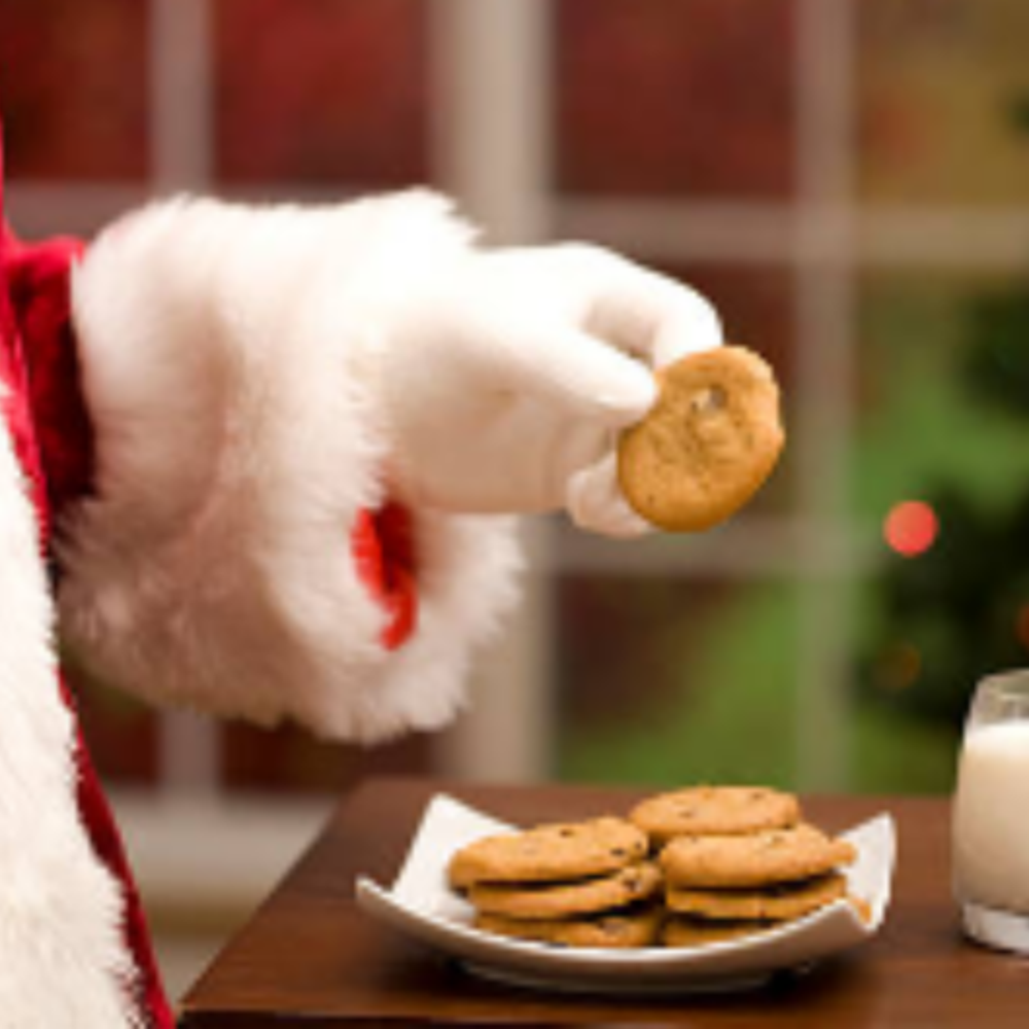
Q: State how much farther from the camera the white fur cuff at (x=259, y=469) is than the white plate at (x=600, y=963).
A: 20 cm.
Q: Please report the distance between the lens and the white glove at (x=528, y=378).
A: 137 cm.
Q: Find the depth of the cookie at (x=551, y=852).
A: 126 cm.
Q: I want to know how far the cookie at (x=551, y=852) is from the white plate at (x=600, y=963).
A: 5 cm.
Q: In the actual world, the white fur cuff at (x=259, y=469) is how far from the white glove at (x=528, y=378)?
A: 12 cm.
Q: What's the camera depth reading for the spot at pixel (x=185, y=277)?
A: 147 cm.
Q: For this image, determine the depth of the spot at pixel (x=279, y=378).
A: 143 cm.
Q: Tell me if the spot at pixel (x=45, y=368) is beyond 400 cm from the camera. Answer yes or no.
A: No.
